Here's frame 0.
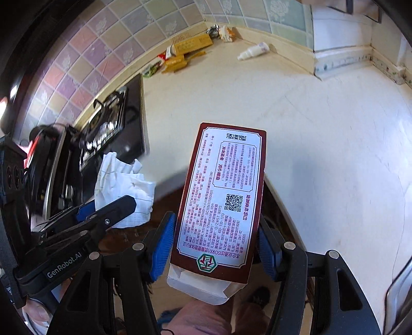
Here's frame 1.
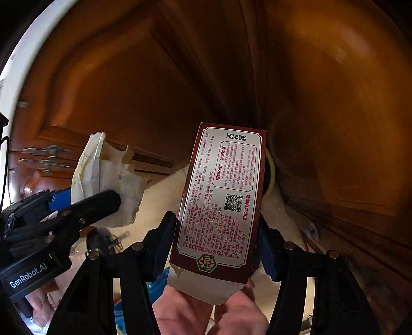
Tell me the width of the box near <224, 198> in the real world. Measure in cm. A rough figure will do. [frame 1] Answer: Approximately 5 centimetres
